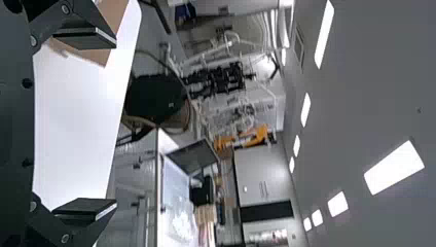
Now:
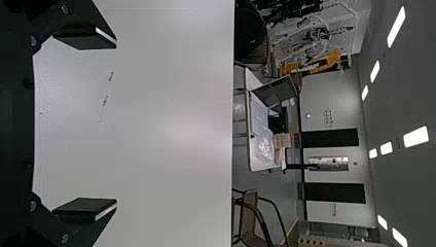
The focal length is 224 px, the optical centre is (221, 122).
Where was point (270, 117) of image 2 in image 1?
[193, 187]
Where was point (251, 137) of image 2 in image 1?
[161, 211]
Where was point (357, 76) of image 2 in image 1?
[283, 150]
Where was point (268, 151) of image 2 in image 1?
[188, 228]
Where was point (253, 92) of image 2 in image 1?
[167, 156]
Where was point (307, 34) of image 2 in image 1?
[236, 110]
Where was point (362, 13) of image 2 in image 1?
[279, 99]
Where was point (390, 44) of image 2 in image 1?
[304, 124]
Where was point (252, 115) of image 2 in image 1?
[164, 183]
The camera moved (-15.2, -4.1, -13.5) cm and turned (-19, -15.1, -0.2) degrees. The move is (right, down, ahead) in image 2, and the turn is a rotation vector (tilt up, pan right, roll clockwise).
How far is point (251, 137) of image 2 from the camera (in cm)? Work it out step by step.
Match in image 1: (161, 211)
Lens distortion: small
Without the rotation = (161, 211) rotated by (19, 15.1, 0.2) degrees = (224, 130)
Shift in x = 224 − 251 = -27 px
Pixels from centre = 224 − 221 = 3 px
Depth = (focal length × move right − pixels from centre × move ahead) / shift = (224 × (-15.2) − 3 × (-13.5)) / (-27) = (-3404.8 − (-40.5)) / (-27) = -3364.3 / (-27) = 124.6 cm
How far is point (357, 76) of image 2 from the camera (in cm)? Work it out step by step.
Match in image 1: (283, 150)
Lens distortion: small
Without the rotation = (283, 150) rotated by (19, 15.1, 0.2) degrees = (355, 74)
Shift in x = 355 − 357 = -2 px, too small to triangulate
Estimated depth ≈ 664.2 cm
